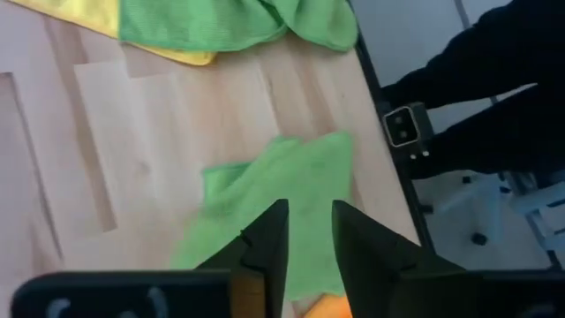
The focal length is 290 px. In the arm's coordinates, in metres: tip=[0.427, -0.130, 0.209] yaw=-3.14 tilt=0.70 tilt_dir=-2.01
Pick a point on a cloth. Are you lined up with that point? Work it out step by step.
Cloth: at (93, 13)
Going straight down, the gripper lands at: (230, 229)
Offset right in the picture: about -0.144 m
Offset up in the picture: about 0.194 m
Picture right, in the arm's axes = (cos(yaw), sin(yaw)) = (cos(-3.14), sin(-3.14)) = (-1.000, -0.002)
Picture up, in the arm's axes = (-sin(yaw), cos(yaw)) = (0.002, -1.000)
Move = offset right * picture right + offset up * picture up = -0.144 * (-1.000, -0.002) + 0.194 * (0.002, -1.000) = (0.144, -0.194) m
Goal = tip + move = (0.427, -0.130) + (0.144, -0.194) = (0.571, -0.324) m
Length of the move = sqrt(0.144^2 + (-0.194)^2) = 0.242 m
Lined up (within 0.02 m)? 0.242 >= 0.02, so no
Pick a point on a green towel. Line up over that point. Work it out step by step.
Green towel: at (216, 26)
Going straight down, the gripper lands at: (230, 229)
Offset right in the picture: about -0.031 m
Offset up in the picture: about 0.205 m
Picture right, in the arm's axes = (cos(yaw), sin(yaw)) = (cos(-3.14), sin(-3.14)) = (-1.000, -0.002)
Picture up, in the arm's axes = (-sin(yaw), cos(yaw)) = (0.002, -1.000)
Move = offset right * picture right + offset up * picture up = -0.031 * (-1.000, -0.002) + 0.205 * (0.002, -1.000) = (0.031, -0.205) m
Goal = tip + move = (0.427, -0.130) + (0.031, -0.205) = (0.458, -0.335) m
Length of the move = sqrt(0.031^2 + (-0.205)^2) = 0.207 m
Lined up before moving (within 0.02 m)? 0.207 >= 0.02, so no
